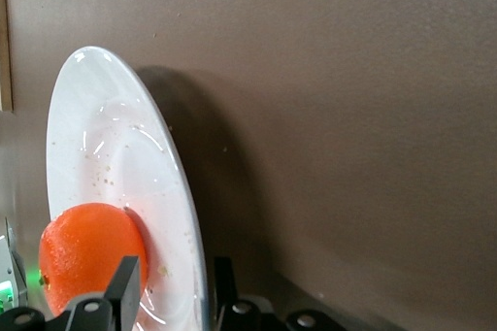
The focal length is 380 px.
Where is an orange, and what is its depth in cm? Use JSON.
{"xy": [85, 243], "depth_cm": 21.4}
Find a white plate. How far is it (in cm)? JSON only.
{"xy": [112, 153], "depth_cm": 26.5}
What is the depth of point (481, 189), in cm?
9.3
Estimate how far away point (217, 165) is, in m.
0.180
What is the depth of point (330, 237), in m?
0.132
